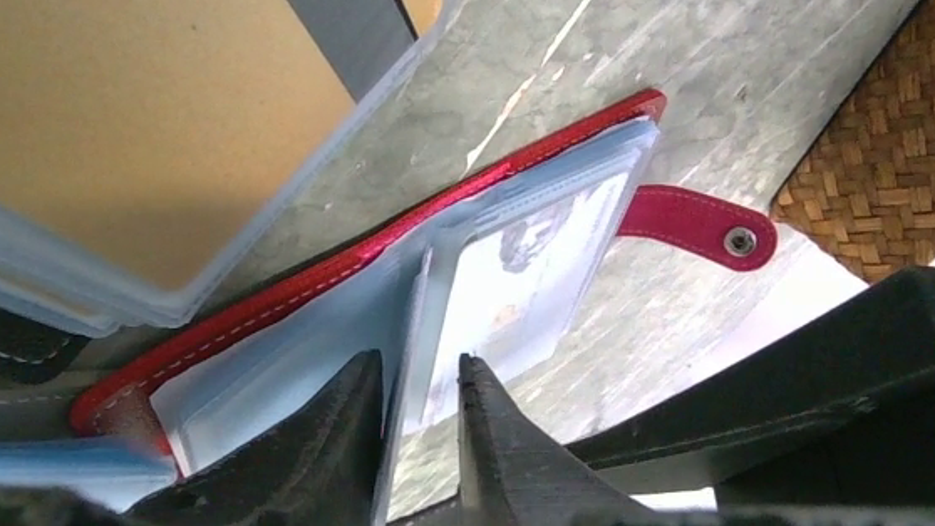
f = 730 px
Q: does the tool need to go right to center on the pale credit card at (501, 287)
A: Yes.
